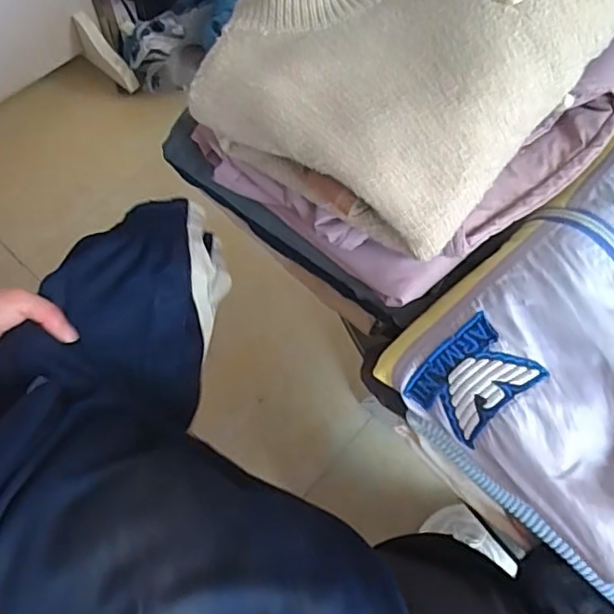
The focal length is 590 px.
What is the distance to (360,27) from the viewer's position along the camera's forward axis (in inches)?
13.39

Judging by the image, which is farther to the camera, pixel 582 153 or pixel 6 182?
pixel 6 182

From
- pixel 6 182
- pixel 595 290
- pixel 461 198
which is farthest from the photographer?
pixel 6 182

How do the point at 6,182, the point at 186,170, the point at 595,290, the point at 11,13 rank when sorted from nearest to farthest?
the point at 595,290, the point at 186,170, the point at 11,13, the point at 6,182

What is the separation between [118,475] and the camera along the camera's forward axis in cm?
39.2

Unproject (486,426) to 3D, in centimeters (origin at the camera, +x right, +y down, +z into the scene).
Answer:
(9.2, 6.1, 32.1)

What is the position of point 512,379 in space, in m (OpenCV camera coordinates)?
(0.109, 0.038, 0.330)

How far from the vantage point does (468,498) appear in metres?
0.417

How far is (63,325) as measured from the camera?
46.9 centimetres

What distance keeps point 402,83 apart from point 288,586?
0.279 meters

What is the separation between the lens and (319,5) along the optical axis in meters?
0.347

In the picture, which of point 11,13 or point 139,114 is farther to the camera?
point 139,114

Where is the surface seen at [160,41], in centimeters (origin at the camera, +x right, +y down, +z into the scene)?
(-27.1, -49.2, 103.7)

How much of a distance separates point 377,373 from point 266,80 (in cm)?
18.3

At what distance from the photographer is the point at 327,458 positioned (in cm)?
87.1

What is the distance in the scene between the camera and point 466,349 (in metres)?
0.339

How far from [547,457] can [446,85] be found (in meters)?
0.199

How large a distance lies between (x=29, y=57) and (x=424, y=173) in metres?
1.016

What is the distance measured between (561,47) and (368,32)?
10.5 centimetres

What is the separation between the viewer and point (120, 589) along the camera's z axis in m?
0.324

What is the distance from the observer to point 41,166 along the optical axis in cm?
108.7

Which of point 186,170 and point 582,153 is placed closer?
point 582,153

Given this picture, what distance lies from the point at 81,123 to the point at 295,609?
1.022 meters
